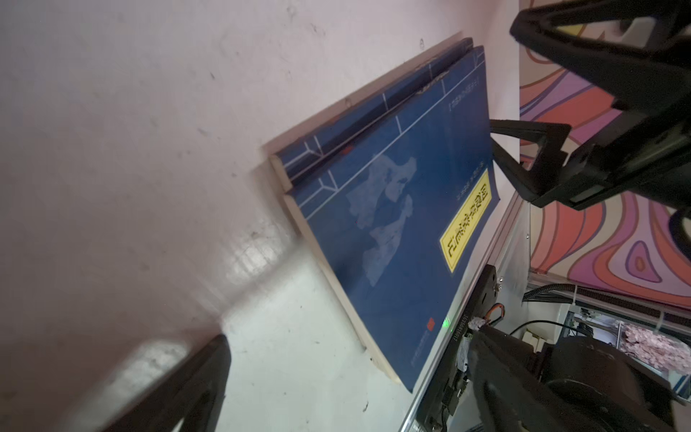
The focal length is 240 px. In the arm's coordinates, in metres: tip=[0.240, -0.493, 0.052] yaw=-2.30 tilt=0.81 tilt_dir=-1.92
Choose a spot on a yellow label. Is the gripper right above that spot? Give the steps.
Yellow label: at (461, 227)
Going straight down, the gripper lands at: (296, 310)
Error right in the image ≈ 0.137 m
Error up in the image ≈ 0.019 m
Image right, in the arm's axes = (cos(yaw), sin(yaw)) = (cos(-2.30), sin(-2.30)) = (-0.666, -0.746)
Image up, in the arm's axes = (-sin(yaw), cos(yaw)) = (0.746, -0.666)
Move = error right · image right + error up · image up = 0.137 · (-0.666, -0.746) + 0.019 · (0.746, -0.666) = (-0.077, -0.115) m
Goal = tip + move = (0.240, -0.493) + (-0.077, -0.115) = (0.163, -0.608) m
Length of the move = √((-0.077)² + (-0.115)²) = 0.138 m
Lined up (within 0.02 m)? 0.138 ≥ 0.02, so no
